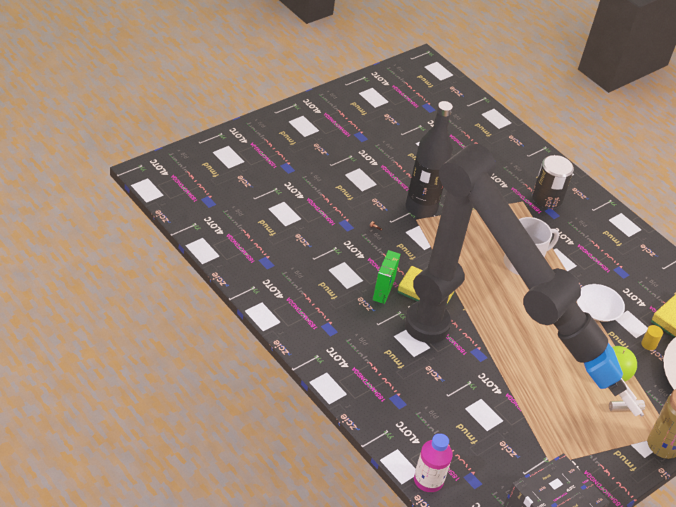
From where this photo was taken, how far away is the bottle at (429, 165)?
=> 2.73m
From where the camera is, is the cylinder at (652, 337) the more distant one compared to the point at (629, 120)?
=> No
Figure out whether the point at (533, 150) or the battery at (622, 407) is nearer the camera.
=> The battery at (622, 407)
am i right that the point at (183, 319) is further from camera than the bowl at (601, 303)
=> Yes
